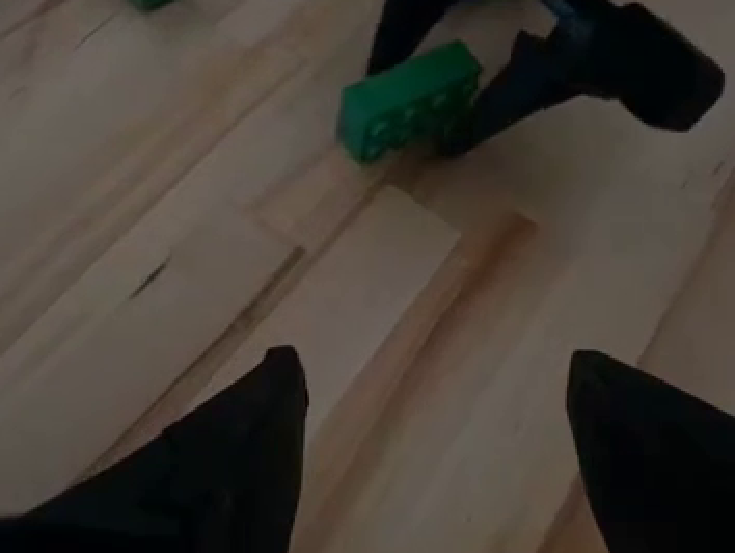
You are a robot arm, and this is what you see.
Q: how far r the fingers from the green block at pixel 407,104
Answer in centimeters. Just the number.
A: 18.7
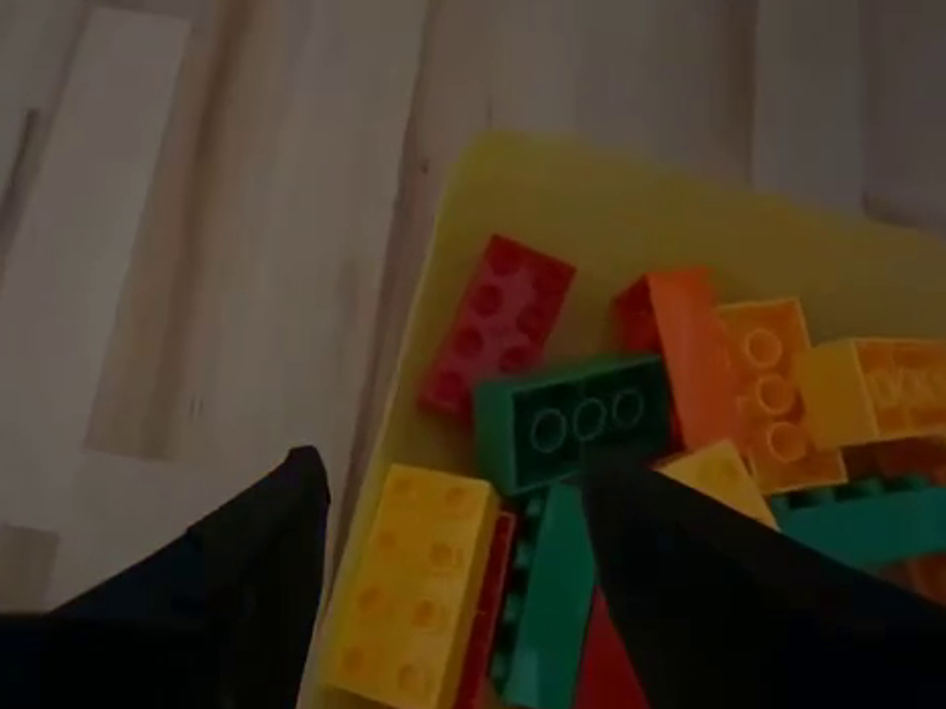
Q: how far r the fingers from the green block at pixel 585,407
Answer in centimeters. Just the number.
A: 10.6
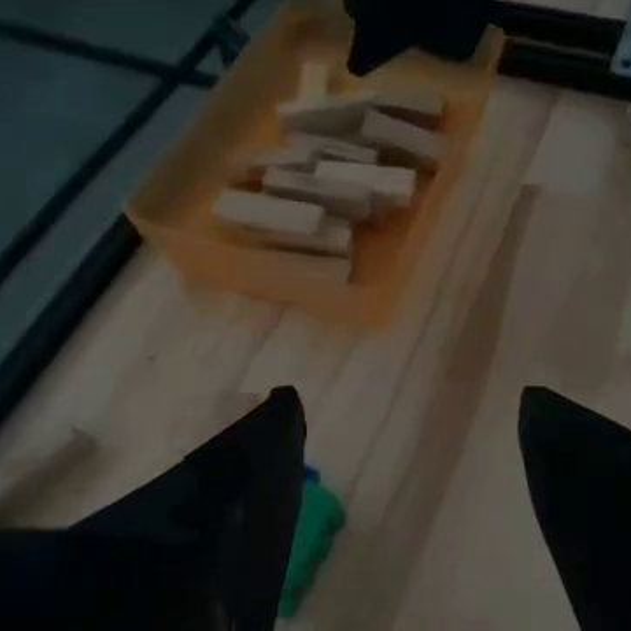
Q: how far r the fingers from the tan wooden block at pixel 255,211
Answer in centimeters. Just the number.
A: 30.0
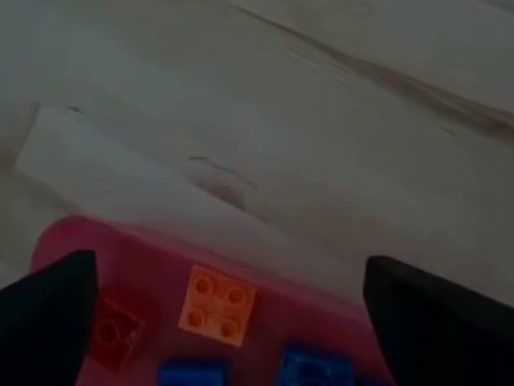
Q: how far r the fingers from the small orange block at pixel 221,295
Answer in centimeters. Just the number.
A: 12.3
